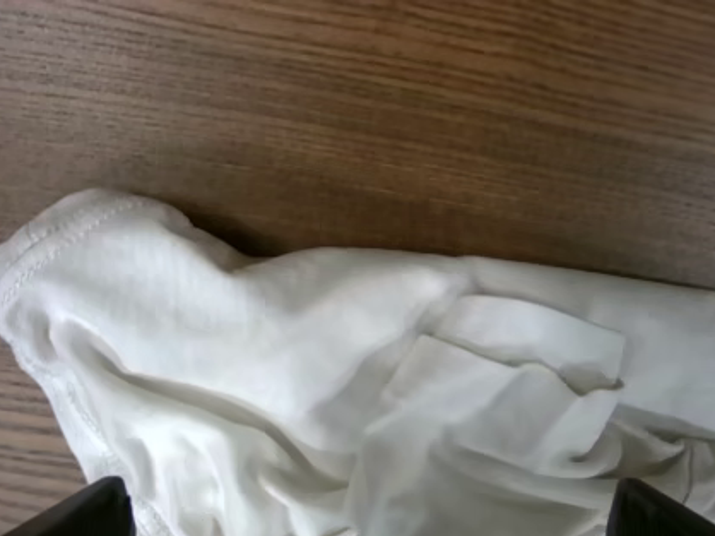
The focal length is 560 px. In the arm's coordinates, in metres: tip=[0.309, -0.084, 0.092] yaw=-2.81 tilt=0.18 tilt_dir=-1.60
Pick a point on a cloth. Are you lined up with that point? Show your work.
Cloth: at (368, 416)
Where the gripper would land: (355, 338)
Gap right in the picture ≈ 0.004 m
Gap up in the picture ≈ -0.028 m
Picture right, in the arm's axes = (cos(yaw), sin(yaw)) = (cos(-2.81), sin(-2.81)) = (-0.946, -0.326)
Picture up, in the arm's axes = (-sin(yaw), cos(yaw)) = (0.326, -0.946)
Move = gap right × picture right + gap up × picture up = 0.004 × (-0.946, -0.326) + (-0.028) × (0.326, -0.946) = (-0.013, 0.025) m
New position = tip + move = (0.309, -0.084) + (-0.013, 0.025) = (0.296, -0.059) m
Distance to move = √((-0.013)² + 0.025²) = 0.028 m
Lined up (within 0.02 m)? 0.028 ≥ 0.02, so no
